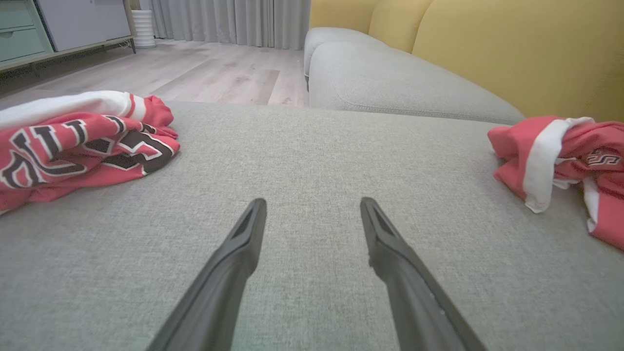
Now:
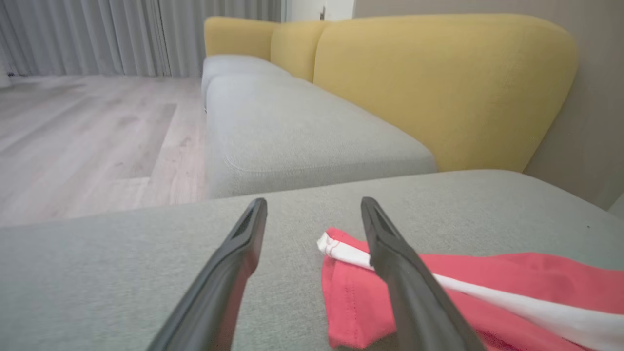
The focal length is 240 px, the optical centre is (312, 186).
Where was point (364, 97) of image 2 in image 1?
[465, 68]
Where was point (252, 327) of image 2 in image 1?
[380, 144]
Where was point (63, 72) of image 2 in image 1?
[191, 38]
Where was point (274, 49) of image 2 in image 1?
[374, 24]
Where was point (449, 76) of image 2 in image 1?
[562, 45]
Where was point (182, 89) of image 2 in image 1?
[283, 59]
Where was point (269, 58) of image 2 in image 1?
[367, 32]
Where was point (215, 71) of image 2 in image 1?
[320, 40]
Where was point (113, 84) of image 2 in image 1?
[229, 51]
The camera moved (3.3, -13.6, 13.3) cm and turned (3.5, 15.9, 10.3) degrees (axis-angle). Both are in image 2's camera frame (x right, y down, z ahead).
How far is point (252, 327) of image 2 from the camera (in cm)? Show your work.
Same point in image 1: (380, 144)
Lens distortion: small
With the camera's turn undone = (380, 144) rotated by (-3.5, -15.9, -10.3) degrees = (305, 155)
Shift in y = 155 - 327 = -172 px
Pixels from centre = 155 - 186 = -31 px
Depth = (focal length * move down - pixels from centre * move ahead) / shift = (240 * (-13.6) - (-31) * 13.3) / (-172) = (-3264 - (-412.3)) / (-172) = -2851.7 / (-172) = 16.6 cm
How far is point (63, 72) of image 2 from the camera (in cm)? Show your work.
Same point in image 1: (191, 38)
Lens distortion: too large to triangulate
Depth by eye ≈ 251.3 cm
